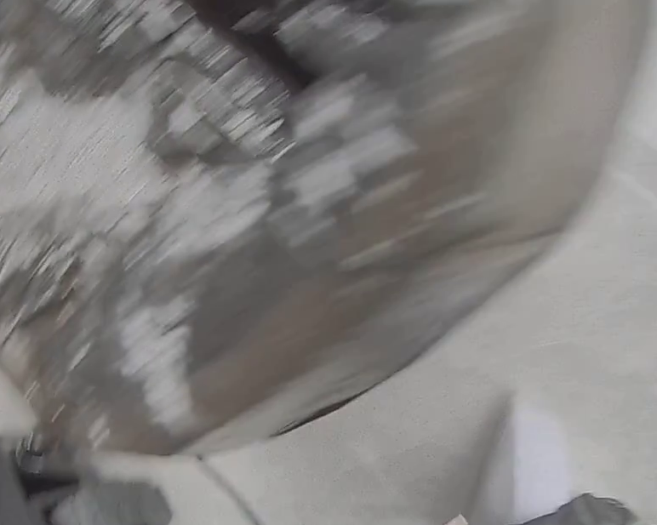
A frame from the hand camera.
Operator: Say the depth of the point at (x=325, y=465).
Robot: 12.8 in or so.
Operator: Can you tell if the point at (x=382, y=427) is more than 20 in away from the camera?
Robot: No
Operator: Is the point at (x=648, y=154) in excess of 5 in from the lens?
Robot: Yes
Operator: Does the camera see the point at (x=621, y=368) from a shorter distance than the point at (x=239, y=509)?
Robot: Yes
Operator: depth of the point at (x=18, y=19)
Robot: Somewhere near 6.1 in.
